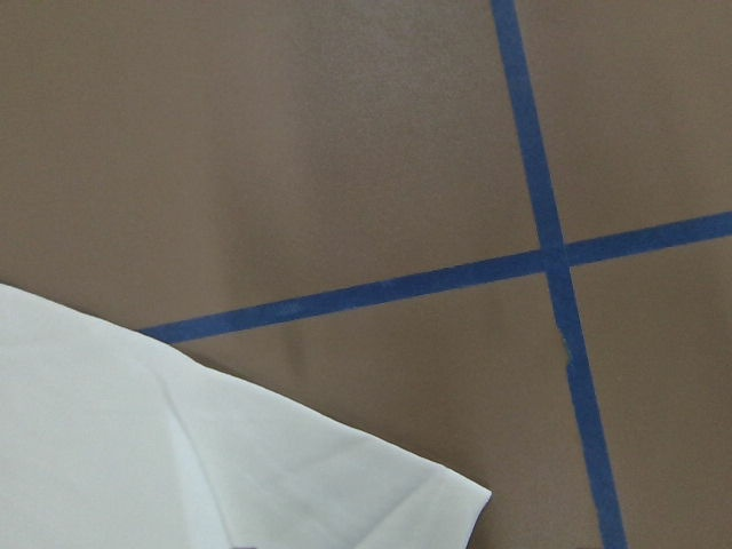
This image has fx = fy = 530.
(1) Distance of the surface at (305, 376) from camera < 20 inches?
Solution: Yes.
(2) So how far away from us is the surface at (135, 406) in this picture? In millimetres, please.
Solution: About 253 millimetres.
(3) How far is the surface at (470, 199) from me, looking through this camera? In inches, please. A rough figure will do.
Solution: About 9 inches.
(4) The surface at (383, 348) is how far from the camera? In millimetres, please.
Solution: About 239 millimetres.
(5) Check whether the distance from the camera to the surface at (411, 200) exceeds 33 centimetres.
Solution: No.
